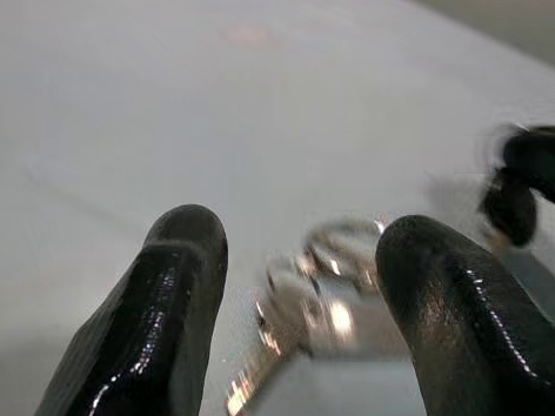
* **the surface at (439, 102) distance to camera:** 373 mm
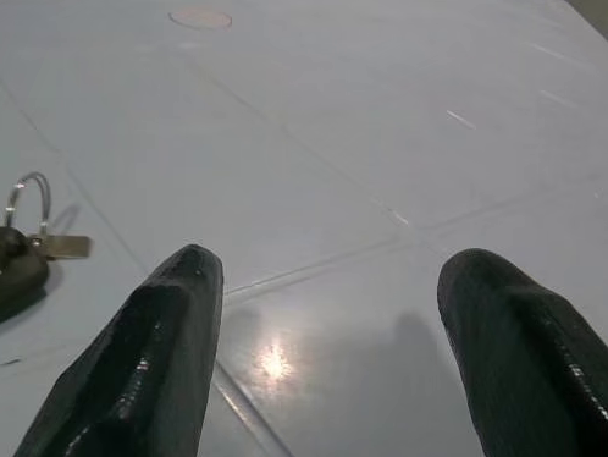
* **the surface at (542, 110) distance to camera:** 366 mm
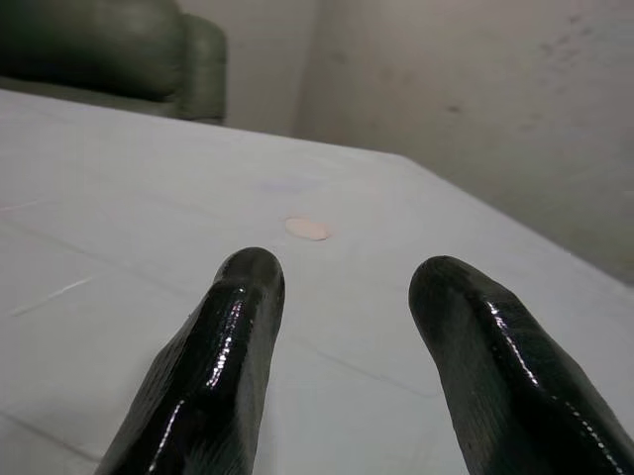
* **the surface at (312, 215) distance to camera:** 436 mm
